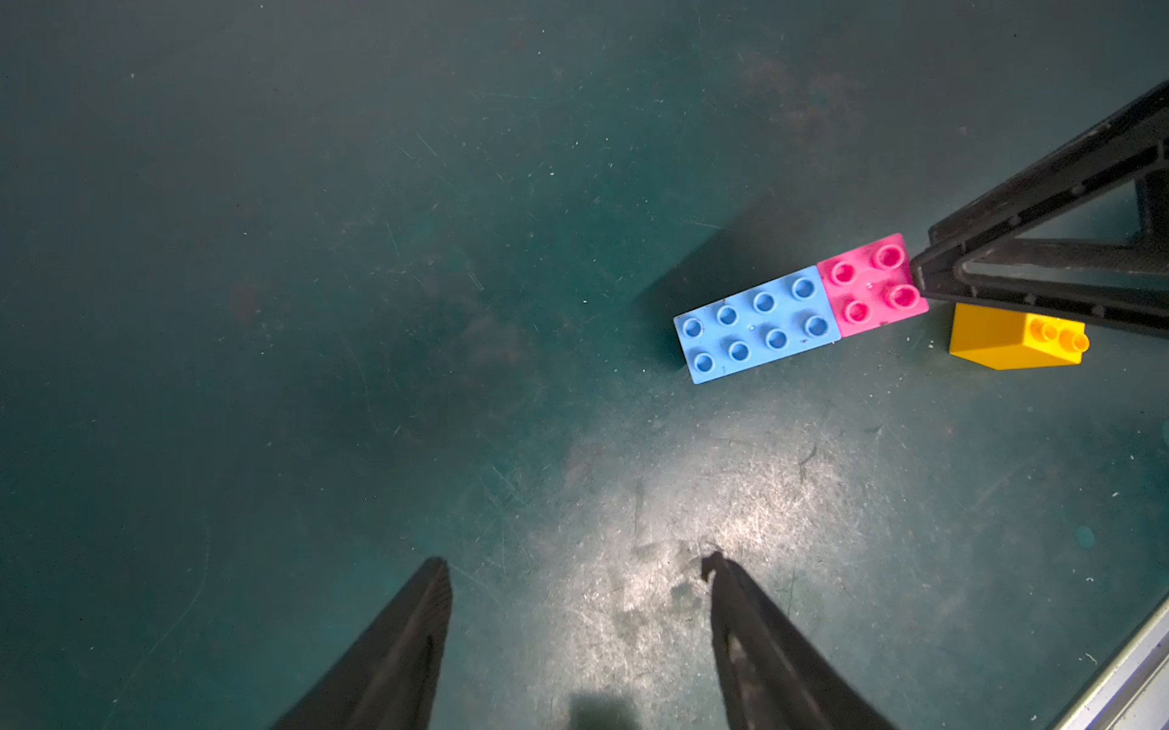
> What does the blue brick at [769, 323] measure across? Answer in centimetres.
3.0
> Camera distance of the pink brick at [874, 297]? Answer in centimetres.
16.5
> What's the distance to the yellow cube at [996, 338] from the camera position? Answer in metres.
0.211
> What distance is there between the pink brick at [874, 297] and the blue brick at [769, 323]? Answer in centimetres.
4.2
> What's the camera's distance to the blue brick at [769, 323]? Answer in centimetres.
17.0
